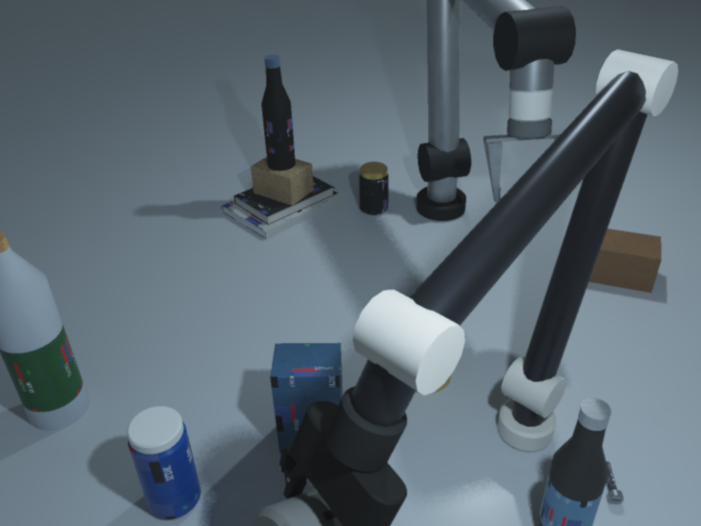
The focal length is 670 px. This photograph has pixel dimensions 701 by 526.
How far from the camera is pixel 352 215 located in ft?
4.810

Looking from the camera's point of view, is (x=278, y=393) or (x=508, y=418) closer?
(x=278, y=393)

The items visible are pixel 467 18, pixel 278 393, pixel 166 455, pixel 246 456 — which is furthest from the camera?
pixel 467 18

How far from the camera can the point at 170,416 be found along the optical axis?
81.6 centimetres

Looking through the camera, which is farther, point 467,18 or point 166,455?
point 467,18

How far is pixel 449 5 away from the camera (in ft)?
4.104

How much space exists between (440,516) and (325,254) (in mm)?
616

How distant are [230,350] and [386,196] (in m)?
0.518

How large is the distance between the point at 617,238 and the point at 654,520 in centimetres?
54.4

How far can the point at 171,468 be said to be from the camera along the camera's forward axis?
0.806 m

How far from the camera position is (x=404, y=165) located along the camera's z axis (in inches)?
65.16

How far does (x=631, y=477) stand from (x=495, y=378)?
0.238 meters

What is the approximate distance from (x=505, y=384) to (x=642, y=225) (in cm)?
68.0

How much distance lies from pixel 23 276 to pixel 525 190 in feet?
2.097

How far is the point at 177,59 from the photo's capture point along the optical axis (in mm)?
2349

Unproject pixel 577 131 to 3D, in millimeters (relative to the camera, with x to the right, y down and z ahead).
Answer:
(222, -129, 662)

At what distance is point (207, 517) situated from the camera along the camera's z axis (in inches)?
33.99

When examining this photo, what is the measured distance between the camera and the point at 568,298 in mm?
839

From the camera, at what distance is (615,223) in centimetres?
141.8

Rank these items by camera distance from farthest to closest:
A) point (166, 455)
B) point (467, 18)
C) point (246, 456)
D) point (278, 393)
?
point (467, 18) → point (246, 456) → point (278, 393) → point (166, 455)

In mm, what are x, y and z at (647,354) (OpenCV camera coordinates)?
(478, 148, 1094)

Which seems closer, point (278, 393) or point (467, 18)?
point (278, 393)

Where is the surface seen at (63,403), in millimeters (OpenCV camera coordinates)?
(-416, 204, 969)
